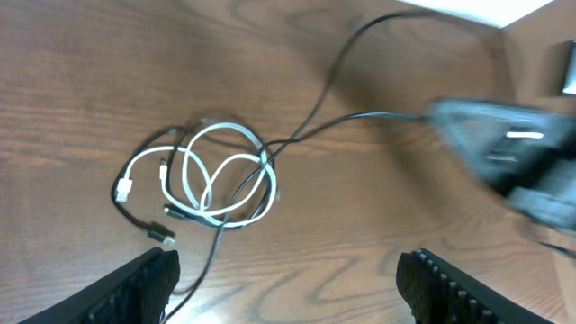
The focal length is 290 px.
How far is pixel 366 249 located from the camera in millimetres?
507

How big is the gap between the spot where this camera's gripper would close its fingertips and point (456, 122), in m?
0.193

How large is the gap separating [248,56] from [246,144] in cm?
14.7

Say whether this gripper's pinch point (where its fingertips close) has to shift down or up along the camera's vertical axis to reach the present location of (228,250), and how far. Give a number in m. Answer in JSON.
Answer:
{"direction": "down", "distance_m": 0.090}

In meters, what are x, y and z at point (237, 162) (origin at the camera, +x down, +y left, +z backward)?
(0.000, 0.079, -0.434)

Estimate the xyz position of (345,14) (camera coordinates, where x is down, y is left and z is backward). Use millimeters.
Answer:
(-293, -109, -579)

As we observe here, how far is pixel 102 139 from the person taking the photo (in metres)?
0.365

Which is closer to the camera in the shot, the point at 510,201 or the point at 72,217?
the point at 510,201

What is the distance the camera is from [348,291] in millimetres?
479

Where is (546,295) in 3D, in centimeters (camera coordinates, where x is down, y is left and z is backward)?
(32.5, -62.6, -70.7)

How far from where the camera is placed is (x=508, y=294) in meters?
0.649

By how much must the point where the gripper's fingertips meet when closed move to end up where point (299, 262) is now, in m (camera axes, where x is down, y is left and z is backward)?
(0.120, -0.015, -0.355)

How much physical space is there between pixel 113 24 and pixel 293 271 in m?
0.432

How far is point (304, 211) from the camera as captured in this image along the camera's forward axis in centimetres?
46.9

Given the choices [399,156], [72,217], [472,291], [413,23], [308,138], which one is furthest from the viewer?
[413,23]

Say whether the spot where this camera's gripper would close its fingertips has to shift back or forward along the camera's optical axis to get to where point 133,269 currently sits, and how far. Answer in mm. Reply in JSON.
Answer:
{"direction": "back", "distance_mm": 18}

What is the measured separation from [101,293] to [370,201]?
1.643 ft

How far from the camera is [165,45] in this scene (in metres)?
0.418

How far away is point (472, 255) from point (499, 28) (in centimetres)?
65.5

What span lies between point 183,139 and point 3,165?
7.58 inches

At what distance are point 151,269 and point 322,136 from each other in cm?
43.9

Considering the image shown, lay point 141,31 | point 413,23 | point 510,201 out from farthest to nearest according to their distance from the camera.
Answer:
point 413,23 > point 141,31 > point 510,201

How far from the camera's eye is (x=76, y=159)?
350 millimetres

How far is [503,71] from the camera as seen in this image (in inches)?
31.51

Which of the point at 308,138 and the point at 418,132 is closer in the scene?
the point at 308,138

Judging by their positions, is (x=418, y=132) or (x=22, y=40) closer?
(x=22, y=40)

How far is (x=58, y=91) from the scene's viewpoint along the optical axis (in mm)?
353
